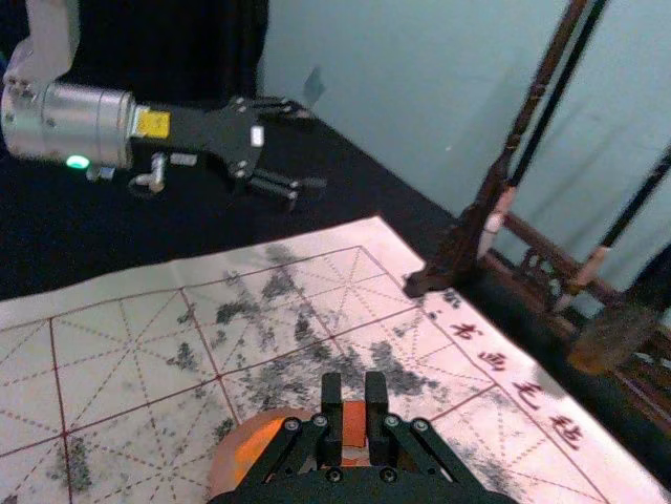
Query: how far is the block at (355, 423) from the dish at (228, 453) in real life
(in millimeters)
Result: Estimated: 137 mm.
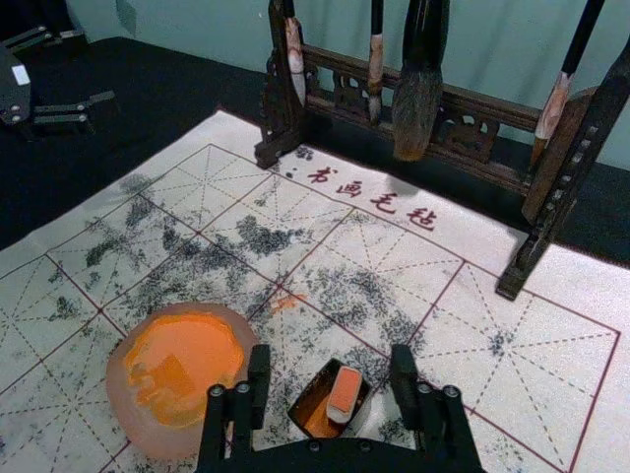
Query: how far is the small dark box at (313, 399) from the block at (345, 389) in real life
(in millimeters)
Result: Estimated: 27 mm.
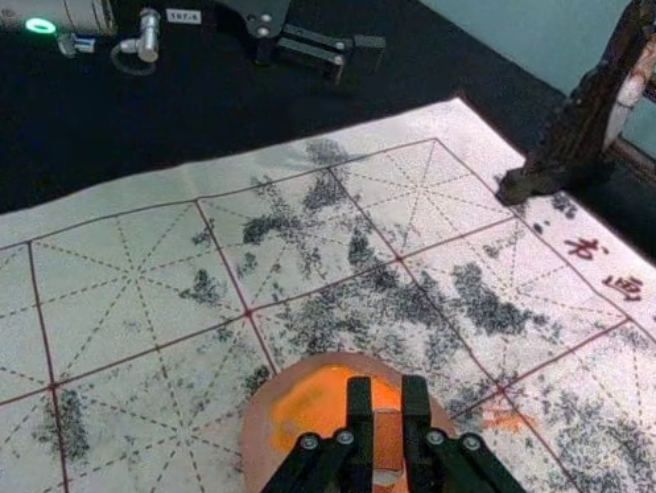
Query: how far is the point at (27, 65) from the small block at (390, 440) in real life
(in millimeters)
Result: Estimated: 453 mm.
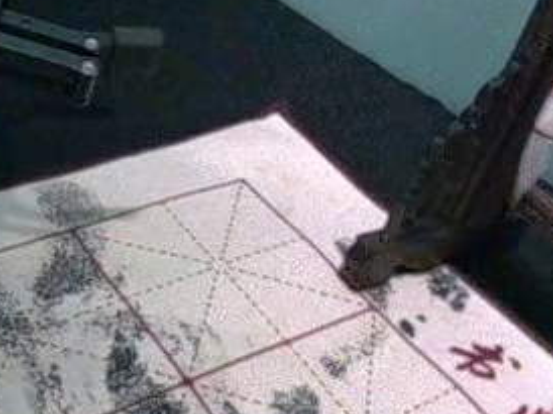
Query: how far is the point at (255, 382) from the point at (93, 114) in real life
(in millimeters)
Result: Estimated: 194 mm.
